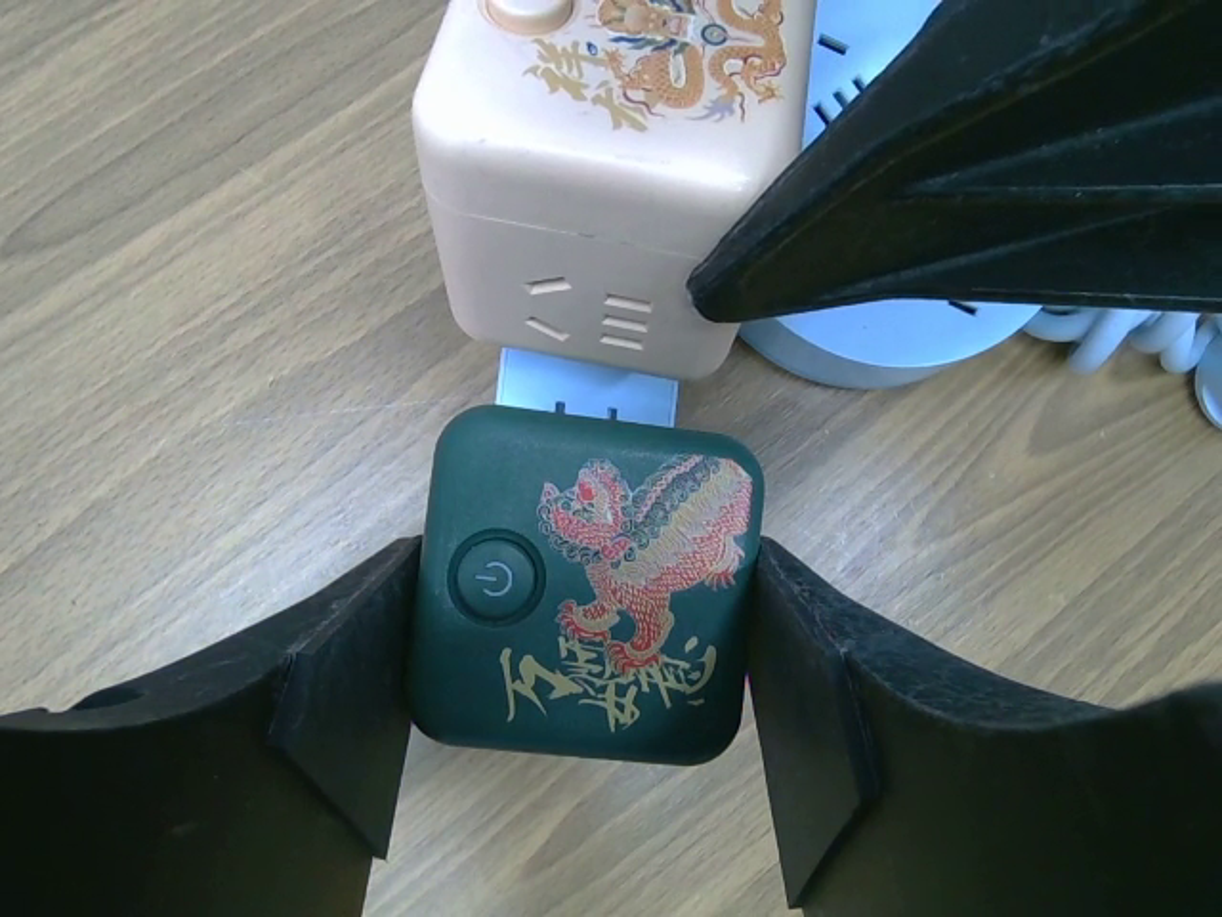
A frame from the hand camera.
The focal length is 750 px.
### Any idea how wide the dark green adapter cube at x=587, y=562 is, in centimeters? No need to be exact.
Approximately 5 centimeters.

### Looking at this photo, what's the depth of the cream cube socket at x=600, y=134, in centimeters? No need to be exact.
I'd say 10 centimeters.

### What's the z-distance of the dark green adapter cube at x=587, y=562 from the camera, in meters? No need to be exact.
About 0.12 meters from the camera.

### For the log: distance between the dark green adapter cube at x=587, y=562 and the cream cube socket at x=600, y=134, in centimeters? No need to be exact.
roughly 6 centimeters

